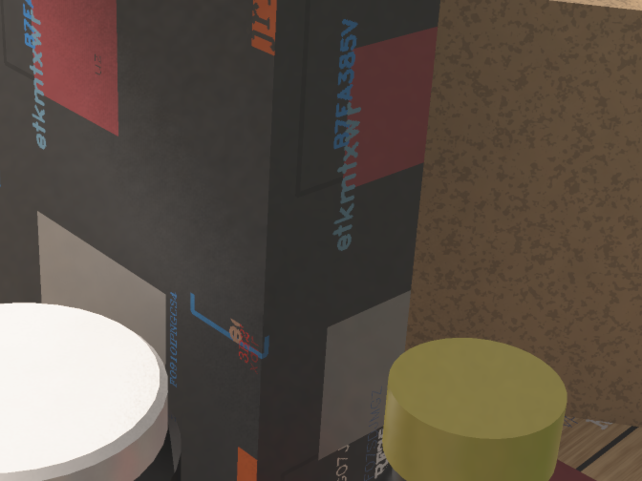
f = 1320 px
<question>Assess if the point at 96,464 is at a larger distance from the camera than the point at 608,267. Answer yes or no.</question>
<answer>No.</answer>
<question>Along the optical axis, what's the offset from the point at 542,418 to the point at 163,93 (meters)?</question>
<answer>0.117</answer>
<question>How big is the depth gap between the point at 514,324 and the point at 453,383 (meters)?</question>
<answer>0.293</answer>
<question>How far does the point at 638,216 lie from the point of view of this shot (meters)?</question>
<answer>0.484</answer>
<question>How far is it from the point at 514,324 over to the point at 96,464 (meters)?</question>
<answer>0.252</answer>
